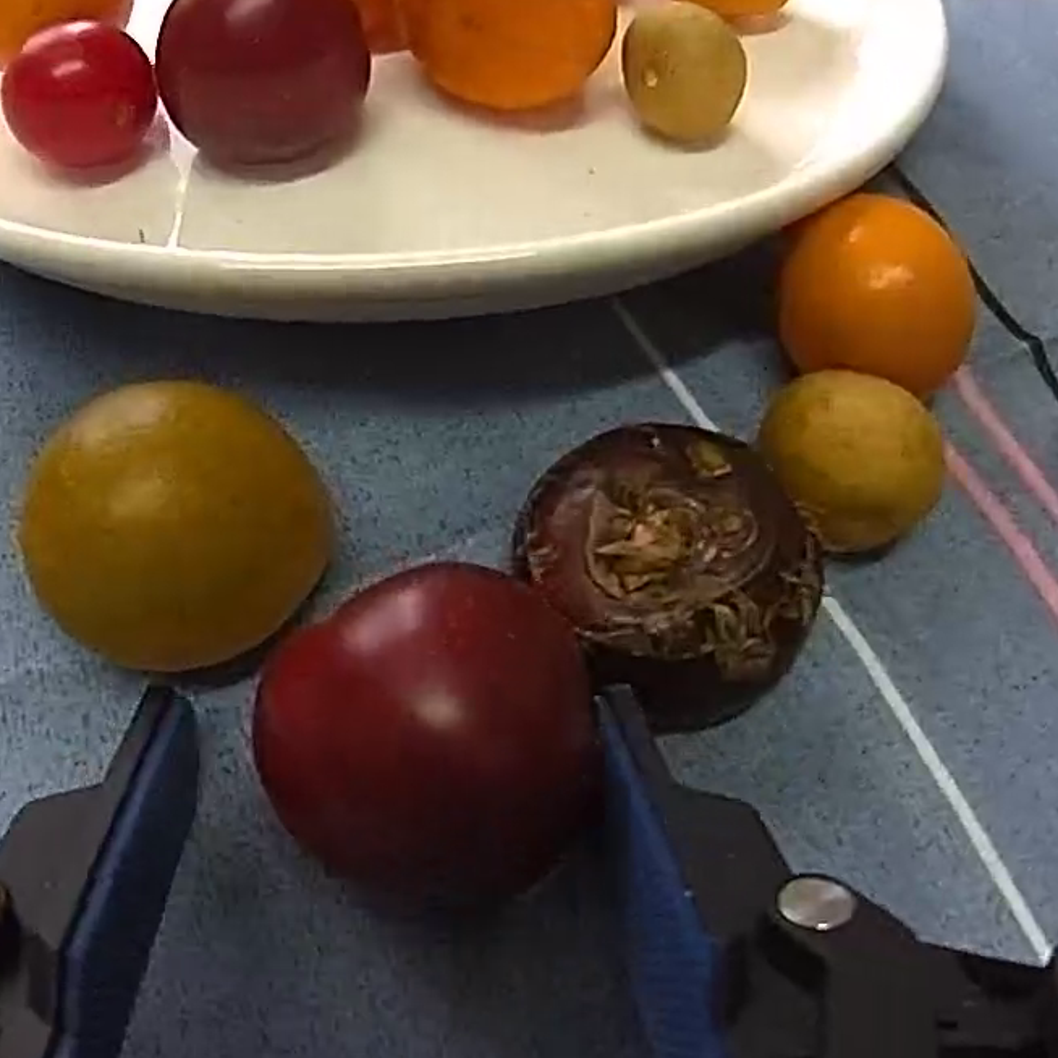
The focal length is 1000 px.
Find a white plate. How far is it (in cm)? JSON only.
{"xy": [457, 209], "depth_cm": 17.6}
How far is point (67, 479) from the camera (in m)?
0.116
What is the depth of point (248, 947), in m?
0.111
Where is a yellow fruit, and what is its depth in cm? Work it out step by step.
Location: (177, 523)
Opposite edges: (66, 630), (274, 422)
Size in the image = sqrt((274 - 66)^2 + (630 - 422)^2) = 294 px
True size ≈ 3.7 cm
Depth = focal length * true size / size in the image = 1000 * 3.7 / 294 = 12.6 cm
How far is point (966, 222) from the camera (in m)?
0.174
